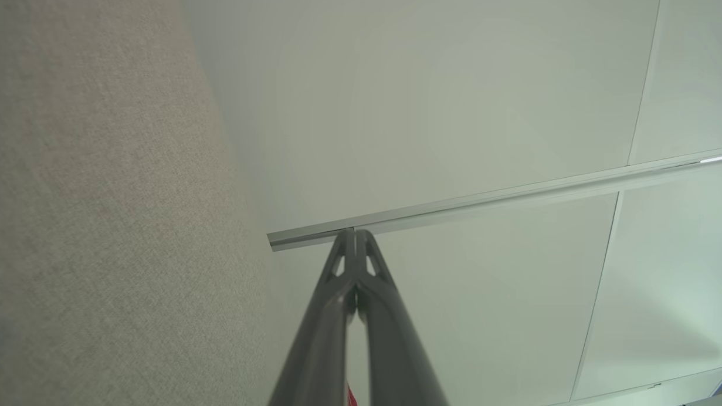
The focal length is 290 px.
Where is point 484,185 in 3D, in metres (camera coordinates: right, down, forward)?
(0.335, -0.046, 0.789)

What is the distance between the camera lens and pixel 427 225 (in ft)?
2.727

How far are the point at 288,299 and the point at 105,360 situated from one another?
331 millimetres

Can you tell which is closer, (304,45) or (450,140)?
(304,45)

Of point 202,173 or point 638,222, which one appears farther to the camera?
point 638,222

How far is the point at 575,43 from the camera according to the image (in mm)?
650

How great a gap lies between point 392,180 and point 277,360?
1.678ft

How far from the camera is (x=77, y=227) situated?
14.7 cm

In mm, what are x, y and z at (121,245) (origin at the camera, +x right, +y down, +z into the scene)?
(-147, 26, 172)

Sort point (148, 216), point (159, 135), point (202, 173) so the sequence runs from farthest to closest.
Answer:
point (202, 173) > point (159, 135) > point (148, 216)

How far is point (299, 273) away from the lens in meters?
0.846

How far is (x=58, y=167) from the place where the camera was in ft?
0.471

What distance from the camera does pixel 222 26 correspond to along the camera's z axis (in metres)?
0.579

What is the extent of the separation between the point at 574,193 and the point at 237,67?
928 mm

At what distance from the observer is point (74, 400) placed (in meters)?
0.126

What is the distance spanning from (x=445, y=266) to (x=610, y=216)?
532 mm

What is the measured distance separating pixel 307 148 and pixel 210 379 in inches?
21.58

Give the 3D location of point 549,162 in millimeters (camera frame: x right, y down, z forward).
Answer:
(509, -108, 777)

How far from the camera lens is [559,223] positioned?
0.866 metres

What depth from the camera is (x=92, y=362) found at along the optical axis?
138 mm

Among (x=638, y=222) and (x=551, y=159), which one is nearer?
(x=551, y=159)

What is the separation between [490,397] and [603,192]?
36.41 inches

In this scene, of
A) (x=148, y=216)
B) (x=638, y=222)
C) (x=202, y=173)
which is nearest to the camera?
(x=148, y=216)
